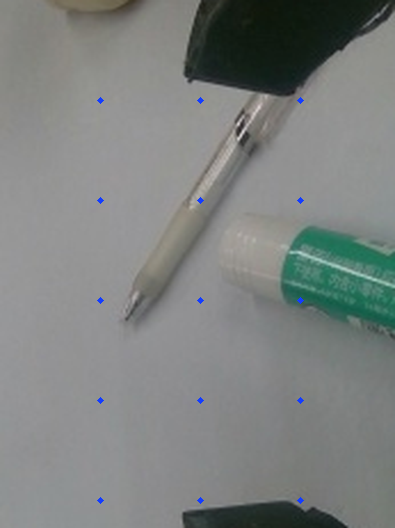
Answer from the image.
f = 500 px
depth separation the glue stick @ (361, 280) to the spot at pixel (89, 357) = 81 millimetres
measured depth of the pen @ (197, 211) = 200 millimetres
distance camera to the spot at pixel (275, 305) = 173 millimetres
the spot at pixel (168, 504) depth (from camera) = 167 millimetres
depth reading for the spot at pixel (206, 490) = 161 millimetres
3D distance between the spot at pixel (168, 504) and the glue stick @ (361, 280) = 104 millimetres
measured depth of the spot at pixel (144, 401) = 189 millimetres
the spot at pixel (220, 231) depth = 198 millimetres
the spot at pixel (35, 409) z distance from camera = 223 millimetres
